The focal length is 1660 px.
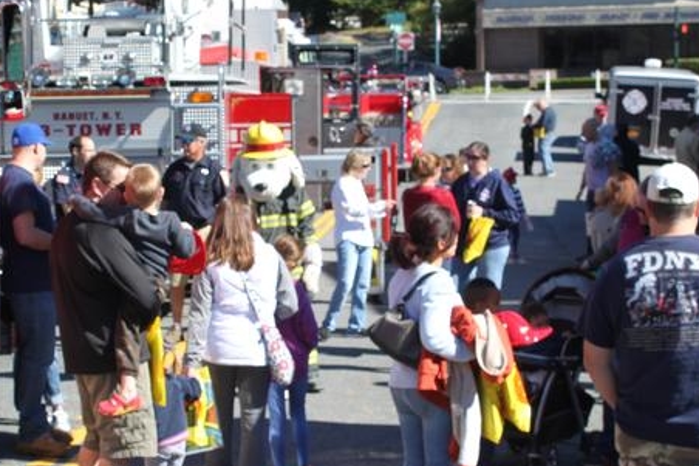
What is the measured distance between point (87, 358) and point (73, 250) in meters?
0.50

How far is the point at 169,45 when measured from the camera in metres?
19.3

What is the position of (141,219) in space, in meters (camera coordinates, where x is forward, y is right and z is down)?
(7.71, -0.97, -0.07)

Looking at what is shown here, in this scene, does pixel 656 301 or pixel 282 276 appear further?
pixel 282 276

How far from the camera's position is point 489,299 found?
319 inches

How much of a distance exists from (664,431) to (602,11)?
68.3 meters

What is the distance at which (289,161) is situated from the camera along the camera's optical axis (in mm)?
12162

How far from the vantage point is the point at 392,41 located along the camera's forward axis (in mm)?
61119

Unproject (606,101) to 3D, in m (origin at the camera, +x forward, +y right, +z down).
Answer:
(38.89, 5.95, -3.03)

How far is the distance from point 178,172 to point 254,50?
14219 millimetres

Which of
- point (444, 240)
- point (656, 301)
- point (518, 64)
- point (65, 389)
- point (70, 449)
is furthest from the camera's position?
point (518, 64)

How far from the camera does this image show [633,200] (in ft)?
35.2

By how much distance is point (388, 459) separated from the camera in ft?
33.1

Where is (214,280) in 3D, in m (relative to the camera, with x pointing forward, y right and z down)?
(8.35, -0.68, 0.24)

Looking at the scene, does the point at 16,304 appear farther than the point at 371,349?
No

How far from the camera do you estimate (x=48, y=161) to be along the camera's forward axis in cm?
1793

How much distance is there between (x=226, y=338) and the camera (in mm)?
8328

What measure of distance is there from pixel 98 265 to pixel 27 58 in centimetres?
402

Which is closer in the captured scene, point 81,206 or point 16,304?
point 81,206

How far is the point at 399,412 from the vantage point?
7.32 meters

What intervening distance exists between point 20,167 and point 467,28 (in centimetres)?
6957

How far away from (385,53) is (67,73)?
134 ft

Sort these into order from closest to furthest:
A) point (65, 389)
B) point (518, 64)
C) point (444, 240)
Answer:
point (444, 240), point (65, 389), point (518, 64)
